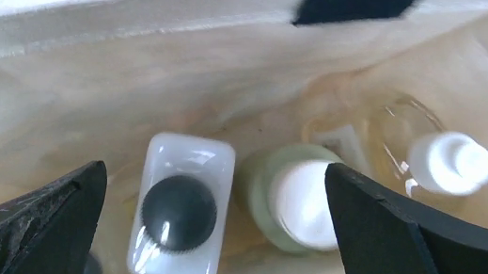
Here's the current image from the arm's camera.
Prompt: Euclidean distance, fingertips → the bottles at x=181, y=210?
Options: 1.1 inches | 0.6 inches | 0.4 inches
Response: 1.1 inches

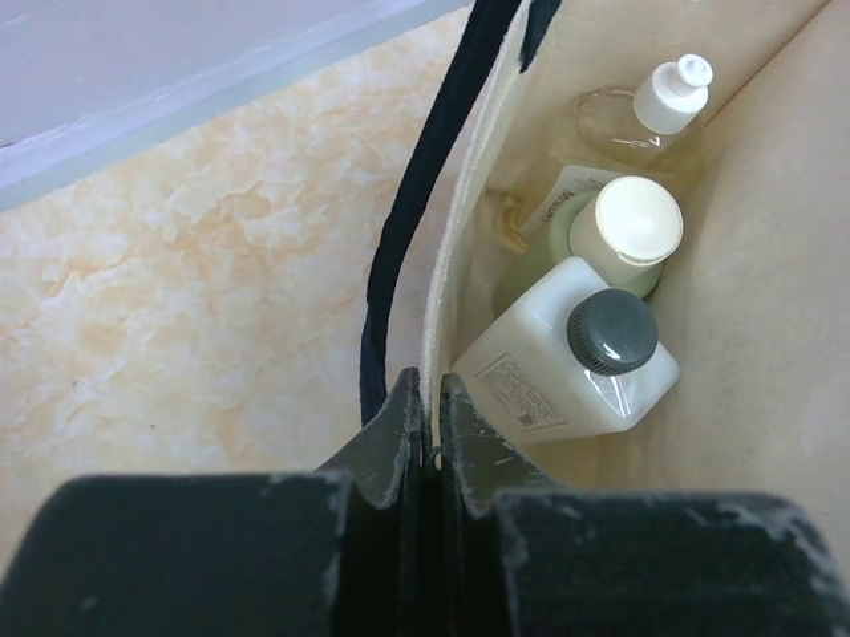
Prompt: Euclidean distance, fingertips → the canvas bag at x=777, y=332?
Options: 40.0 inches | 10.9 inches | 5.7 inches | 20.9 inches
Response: 5.7 inches

